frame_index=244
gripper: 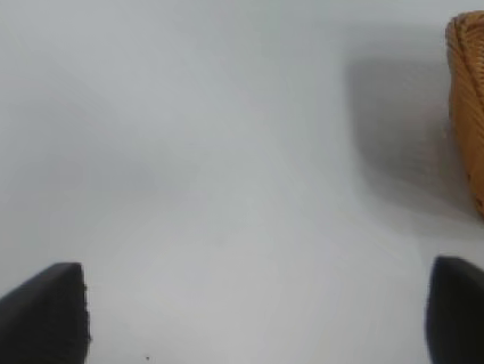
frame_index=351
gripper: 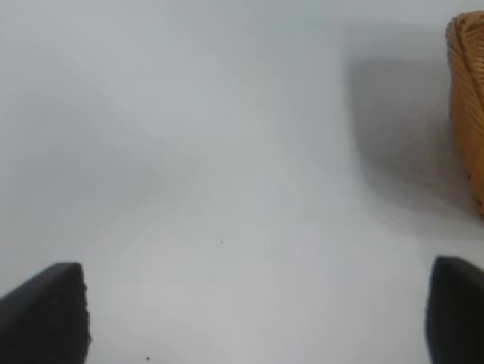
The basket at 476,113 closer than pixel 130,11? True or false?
true
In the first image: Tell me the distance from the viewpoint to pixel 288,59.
55.2 cm
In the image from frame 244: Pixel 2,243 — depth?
40.8 cm
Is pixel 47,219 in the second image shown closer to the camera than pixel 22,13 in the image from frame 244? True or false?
true
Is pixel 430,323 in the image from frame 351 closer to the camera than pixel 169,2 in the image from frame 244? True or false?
true
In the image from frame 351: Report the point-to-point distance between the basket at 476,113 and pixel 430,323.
32.8 cm
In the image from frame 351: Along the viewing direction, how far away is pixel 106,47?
54.1 cm
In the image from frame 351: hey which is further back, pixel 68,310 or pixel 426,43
pixel 426,43
